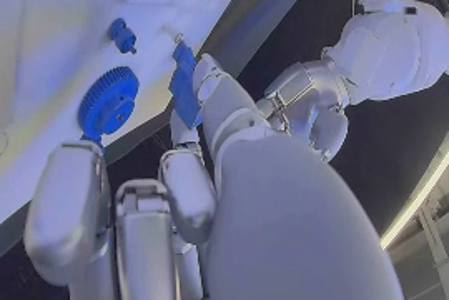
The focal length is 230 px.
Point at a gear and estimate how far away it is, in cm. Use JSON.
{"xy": [107, 102], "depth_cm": 16.0}
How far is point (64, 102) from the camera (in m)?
0.130
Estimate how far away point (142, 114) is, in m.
0.286
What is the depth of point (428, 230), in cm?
211.4
